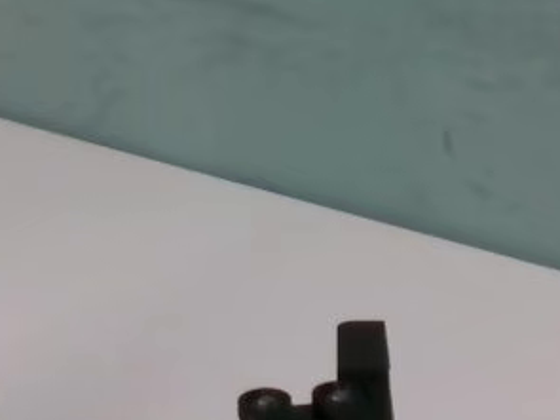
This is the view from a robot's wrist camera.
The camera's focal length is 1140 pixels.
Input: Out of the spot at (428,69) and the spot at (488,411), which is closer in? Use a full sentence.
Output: Between the spot at (428,69) and the spot at (488,411), the one closer to the camera is the spot at (488,411).
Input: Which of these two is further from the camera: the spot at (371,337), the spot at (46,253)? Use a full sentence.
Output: Between the spot at (46,253) and the spot at (371,337), the one that lies farther from the camera is the spot at (46,253).
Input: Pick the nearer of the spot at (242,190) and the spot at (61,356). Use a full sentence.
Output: Out of the spot at (242,190) and the spot at (61,356), closest to the camera is the spot at (61,356).
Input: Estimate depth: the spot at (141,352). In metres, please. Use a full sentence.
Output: Along the camera's viewing axis, the spot at (141,352) is 0.454 m out.
